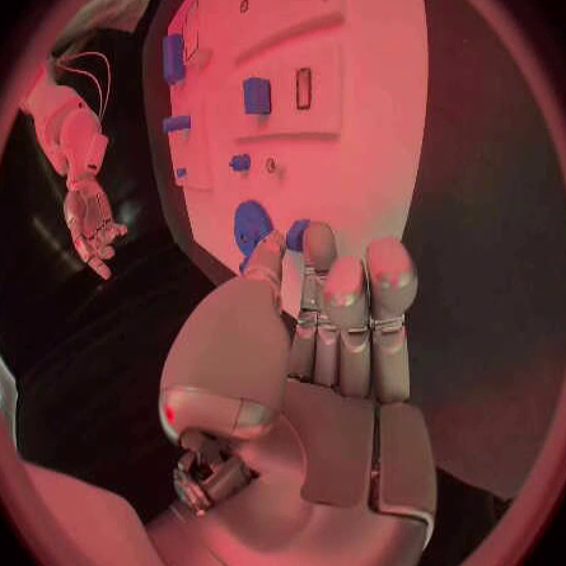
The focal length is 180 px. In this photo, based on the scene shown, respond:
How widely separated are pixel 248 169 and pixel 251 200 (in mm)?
26

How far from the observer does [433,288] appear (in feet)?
0.302

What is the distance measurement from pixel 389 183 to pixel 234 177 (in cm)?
15.8

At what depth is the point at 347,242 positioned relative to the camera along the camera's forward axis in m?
0.124

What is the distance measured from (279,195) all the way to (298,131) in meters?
0.053

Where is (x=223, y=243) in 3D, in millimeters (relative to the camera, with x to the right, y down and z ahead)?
(-93, -49, 257)

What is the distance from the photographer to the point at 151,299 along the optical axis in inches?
25.95

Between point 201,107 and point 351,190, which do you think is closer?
point 351,190

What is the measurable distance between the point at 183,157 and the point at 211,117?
0.096 m

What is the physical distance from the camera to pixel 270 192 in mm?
154

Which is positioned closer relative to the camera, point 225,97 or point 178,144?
point 225,97

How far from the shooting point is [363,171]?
9.4 cm

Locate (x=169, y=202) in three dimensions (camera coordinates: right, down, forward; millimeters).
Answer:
(-309, -175, 390)

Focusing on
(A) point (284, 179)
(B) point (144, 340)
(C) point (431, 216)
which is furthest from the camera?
(B) point (144, 340)

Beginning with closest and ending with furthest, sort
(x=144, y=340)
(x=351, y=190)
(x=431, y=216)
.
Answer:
(x=431, y=216) → (x=351, y=190) → (x=144, y=340)

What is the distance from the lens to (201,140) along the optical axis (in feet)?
0.579

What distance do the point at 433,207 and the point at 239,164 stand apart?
16.0 cm

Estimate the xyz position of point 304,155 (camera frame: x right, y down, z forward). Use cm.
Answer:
(1.6, -7.7, 11.6)

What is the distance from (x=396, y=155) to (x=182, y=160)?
29.1cm

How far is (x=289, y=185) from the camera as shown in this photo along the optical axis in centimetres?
13.7

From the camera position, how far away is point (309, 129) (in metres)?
0.096

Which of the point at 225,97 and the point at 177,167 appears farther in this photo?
the point at 177,167

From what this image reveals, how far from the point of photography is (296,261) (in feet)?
0.546
